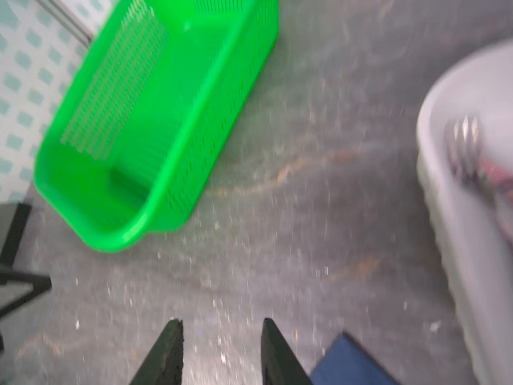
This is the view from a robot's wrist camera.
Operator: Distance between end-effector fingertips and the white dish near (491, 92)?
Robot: 9.7 in
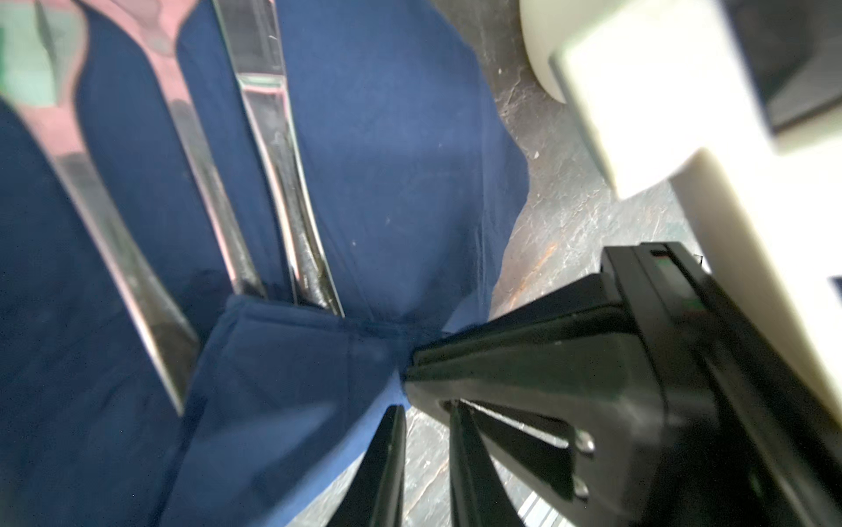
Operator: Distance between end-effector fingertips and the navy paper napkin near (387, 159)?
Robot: 3.2 in
